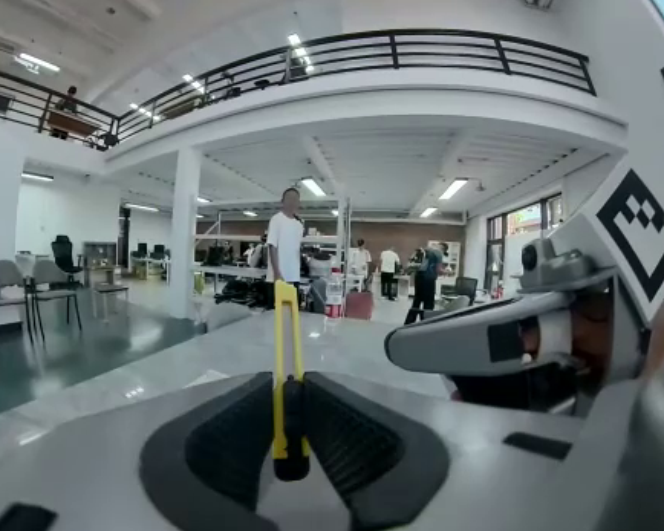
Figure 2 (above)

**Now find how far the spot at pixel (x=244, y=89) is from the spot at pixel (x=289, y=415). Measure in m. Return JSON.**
{"result_m": 3.71}

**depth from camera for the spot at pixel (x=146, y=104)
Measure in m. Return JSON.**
{"result_m": 2.79}

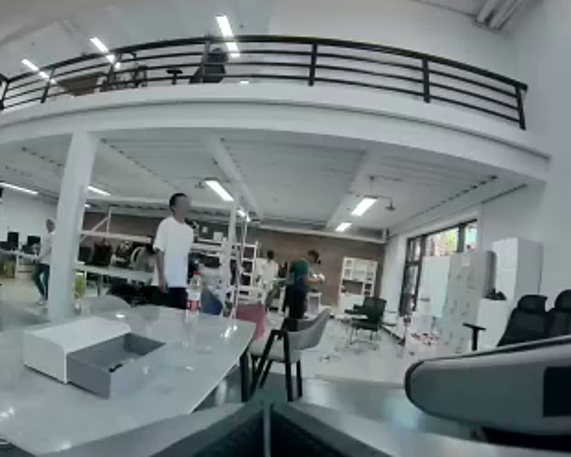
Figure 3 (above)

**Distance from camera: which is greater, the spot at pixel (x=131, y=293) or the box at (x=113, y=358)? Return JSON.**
{"result": "spot at pixel (x=131, y=293)"}

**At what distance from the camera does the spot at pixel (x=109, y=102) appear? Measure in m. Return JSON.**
{"result_m": 2.80}

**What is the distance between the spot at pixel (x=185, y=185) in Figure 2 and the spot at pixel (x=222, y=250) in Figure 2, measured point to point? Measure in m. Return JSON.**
{"result_m": 1.04}

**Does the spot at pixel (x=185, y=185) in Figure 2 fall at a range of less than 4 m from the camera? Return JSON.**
{"result": true}

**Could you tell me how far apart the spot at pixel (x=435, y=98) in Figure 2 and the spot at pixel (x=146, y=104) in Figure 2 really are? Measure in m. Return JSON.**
{"result_m": 4.54}

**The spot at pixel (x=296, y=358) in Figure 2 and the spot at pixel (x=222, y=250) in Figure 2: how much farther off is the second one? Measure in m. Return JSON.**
{"result_m": 2.95}

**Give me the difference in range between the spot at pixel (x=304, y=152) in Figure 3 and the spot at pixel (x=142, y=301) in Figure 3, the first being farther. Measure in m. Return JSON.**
{"result_m": 1.18}

